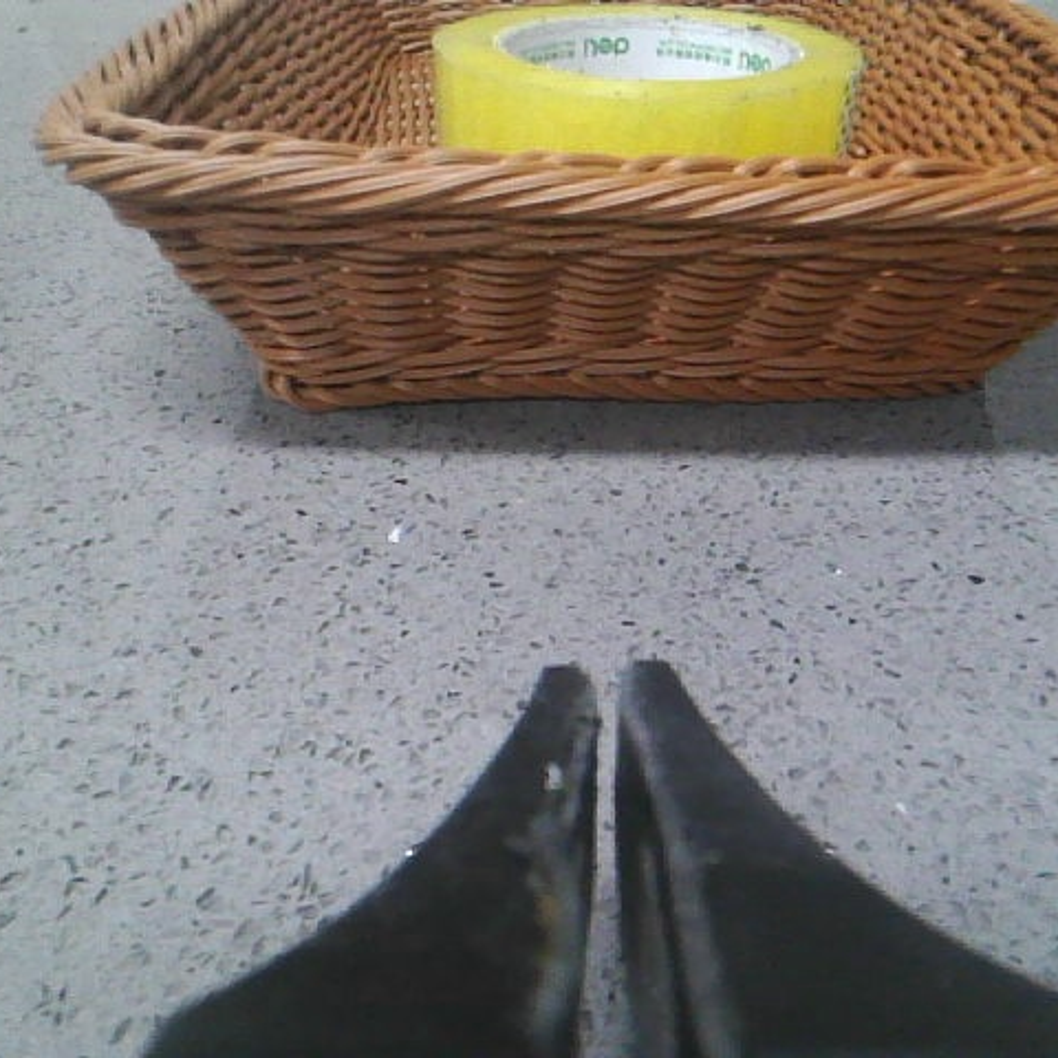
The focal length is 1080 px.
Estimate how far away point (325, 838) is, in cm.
15.8
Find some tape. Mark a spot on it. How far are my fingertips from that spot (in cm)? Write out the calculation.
Where the fingertips would meet: pixel (601, 793), depth ≈ 11.6 cm
Tape: pixel (635, 87), depth ≈ 24.1 cm
Ahead = object depth - fingertip depth = 24.1 - 11.6 = 12.5 cm
Right of the fingertips ≈ 0.7 cm
Down from the fingertips ≈ -12.1 cm
Straight-line distance = sqrt(ahead^2 + right^2 + down^2) = sqrt(12.5^2 + 0.7^2 + (-12.1)^2) = 17.4 cm
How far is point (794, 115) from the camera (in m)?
0.250
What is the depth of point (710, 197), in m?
0.195
